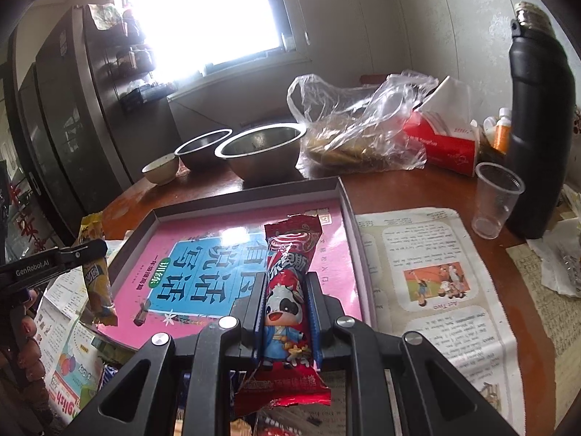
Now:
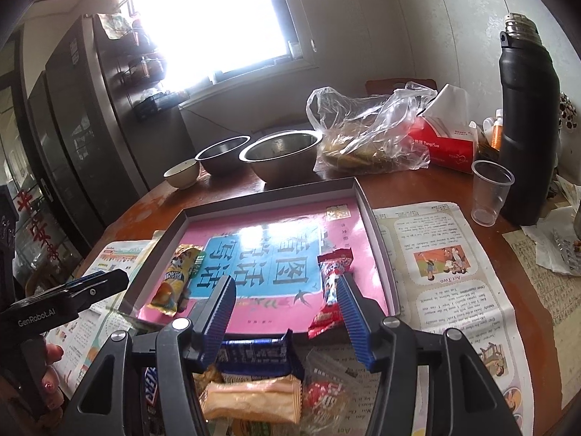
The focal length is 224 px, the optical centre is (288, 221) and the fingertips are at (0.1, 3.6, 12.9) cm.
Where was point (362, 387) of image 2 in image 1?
[328, 434]
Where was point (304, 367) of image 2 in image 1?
[256, 415]
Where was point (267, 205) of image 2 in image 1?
[241, 206]
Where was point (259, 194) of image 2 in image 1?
[233, 193]
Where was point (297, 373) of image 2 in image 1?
[249, 418]
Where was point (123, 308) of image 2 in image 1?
[85, 317]
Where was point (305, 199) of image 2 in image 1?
[283, 201]
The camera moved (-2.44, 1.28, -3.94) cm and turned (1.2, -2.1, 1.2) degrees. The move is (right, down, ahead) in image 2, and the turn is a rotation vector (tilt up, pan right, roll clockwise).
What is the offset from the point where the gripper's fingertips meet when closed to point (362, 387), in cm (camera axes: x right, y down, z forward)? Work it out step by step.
Same point in image 1: (328, 434)
Lens distortion: too large to triangulate
Depth by eye ≈ 13.3 cm
Right of the camera ≈ 5.9 cm
Down from the camera ≈ 13.1 cm
From the fingertips = (right, down, depth) - fingertips = (5.9, 13.1, 13.3) - (0.1, 3.6, 12.9) = (5.8, 9.5, 0.4) cm
Would closing now pinch that exact spot? no
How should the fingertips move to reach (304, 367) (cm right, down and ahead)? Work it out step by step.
Same point in image 1: (256, 415)
Lens distortion: too large to triangulate
Depth by eye ≈ 14.0 cm
Right of the camera ≈ 1.2 cm
Down from the camera ≈ 10.8 cm
From the fingertips = (right, down, depth) - fingertips = (1.2, 10.8, 14.0) - (0.1, 3.6, 12.9) = (1.1, 7.2, 1.1) cm
Would closing now pinch that exact spot? no
